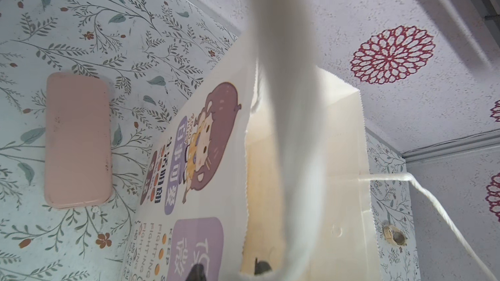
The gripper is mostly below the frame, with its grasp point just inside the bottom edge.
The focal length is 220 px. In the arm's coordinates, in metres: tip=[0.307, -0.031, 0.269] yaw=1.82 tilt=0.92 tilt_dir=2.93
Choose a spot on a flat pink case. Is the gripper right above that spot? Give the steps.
Flat pink case: pixel (78, 140)
Going straight down, the gripper lands at: (231, 276)
Gap right in the picture ≈ -0.085 m
Gap up in the picture ≈ 0.119 m
Picture right, in the arm's axes = (cos(yaw), sin(yaw)) = (cos(1.82), sin(1.82)) = (-0.247, 0.969)
Picture up, in the arm's axes = (-sin(yaw), cos(yaw)) = (-0.969, -0.247)
Move = gap right * picture right + gap up * picture up = -0.085 * (-0.247, 0.969) + 0.119 * (-0.969, -0.247) = (-0.094, -0.112) m
Goal = tip + move = (0.307, -0.031) + (-0.094, -0.112) = (0.213, -0.143) m
Length of the move = sqrt((-0.094)^2 + (-0.112)^2) = 0.146 m
Lined up (within 0.02 m)? 0.146 >= 0.02, so no
